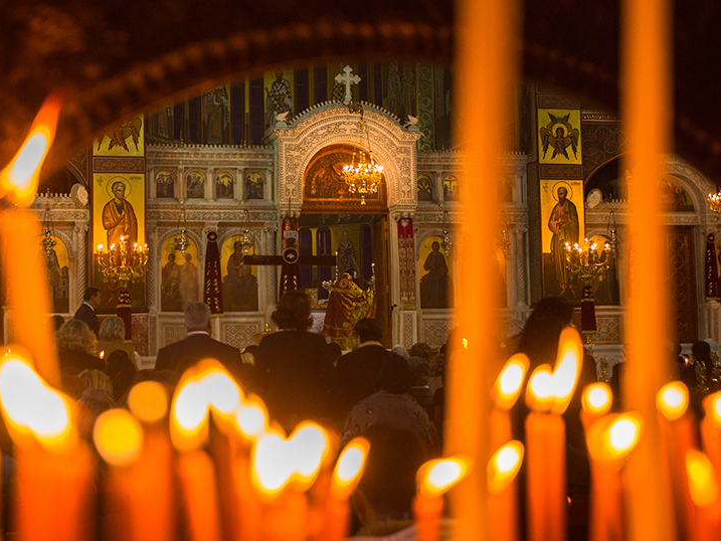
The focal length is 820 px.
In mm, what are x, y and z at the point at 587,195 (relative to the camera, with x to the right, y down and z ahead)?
(4622, -1525, 16810)

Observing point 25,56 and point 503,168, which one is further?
point 503,168

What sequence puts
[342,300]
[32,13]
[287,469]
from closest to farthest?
[32,13], [287,469], [342,300]

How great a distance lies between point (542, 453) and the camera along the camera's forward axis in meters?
3.01

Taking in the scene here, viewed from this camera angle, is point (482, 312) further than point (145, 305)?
No

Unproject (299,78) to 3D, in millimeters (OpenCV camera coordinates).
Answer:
(-1545, -4822, 20555)

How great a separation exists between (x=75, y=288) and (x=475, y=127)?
13586 mm

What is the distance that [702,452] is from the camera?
10.8ft

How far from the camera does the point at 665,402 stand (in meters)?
3.72

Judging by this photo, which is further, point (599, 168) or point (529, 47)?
point (599, 168)

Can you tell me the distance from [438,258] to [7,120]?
14.5 meters

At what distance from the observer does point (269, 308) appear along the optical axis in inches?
597

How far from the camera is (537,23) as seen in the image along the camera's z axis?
1916 millimetres

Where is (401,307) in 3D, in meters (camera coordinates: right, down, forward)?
(0.77, 0.69, 15.40)

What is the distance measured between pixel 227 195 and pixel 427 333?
15.3 ft

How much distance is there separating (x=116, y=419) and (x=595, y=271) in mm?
14024

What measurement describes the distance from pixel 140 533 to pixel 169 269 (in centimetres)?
1309

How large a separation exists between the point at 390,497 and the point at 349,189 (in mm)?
12534

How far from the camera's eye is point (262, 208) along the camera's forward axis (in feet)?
50.6

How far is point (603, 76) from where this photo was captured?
1.94 metres

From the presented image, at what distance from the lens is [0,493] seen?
2.78 m

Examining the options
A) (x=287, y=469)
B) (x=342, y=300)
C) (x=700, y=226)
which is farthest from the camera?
(x=700, y=226)

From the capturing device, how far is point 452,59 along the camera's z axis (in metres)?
1.97
